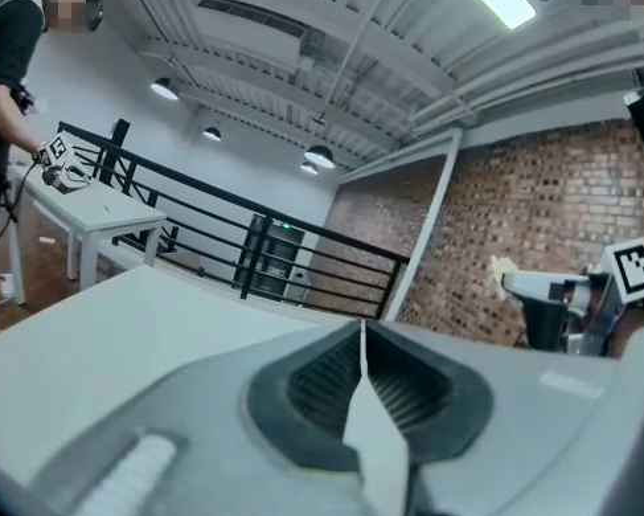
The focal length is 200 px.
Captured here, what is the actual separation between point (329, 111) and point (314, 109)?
249 millimetres

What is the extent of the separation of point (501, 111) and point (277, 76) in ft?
9.821

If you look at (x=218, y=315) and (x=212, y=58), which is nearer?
(x=218, y=315)

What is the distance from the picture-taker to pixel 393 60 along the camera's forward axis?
1.101m

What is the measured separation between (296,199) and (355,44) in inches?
155.79

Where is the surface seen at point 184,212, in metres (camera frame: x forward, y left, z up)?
(4.320, 3.323, 0.972)

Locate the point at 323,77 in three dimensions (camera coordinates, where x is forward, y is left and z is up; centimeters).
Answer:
(172.5, 5.2, 203.9)

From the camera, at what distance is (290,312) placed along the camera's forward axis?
1.906 meters

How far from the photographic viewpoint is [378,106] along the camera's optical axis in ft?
7.035

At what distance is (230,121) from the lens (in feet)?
13.454

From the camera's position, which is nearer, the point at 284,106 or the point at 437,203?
the point at 437,203

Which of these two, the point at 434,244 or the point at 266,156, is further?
the point at 266,156

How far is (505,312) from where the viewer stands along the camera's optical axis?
95.5 centimetres

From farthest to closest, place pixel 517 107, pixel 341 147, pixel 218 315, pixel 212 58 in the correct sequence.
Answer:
pixel 341 147
pixel 212 58
pixel 517 107
pixel 218 315

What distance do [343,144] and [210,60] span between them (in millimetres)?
3018

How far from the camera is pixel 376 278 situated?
2.615 metres

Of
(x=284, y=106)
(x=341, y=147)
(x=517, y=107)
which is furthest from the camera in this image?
(x=341, y=147)

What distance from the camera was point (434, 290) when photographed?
1.578 meters

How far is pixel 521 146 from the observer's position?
0.915 m

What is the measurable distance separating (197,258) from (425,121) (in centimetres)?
495.9

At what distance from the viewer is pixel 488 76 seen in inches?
29.01

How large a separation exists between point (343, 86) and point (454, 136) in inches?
62.52

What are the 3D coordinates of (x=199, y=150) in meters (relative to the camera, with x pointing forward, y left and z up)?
(4.225, 3.175, 2.545)
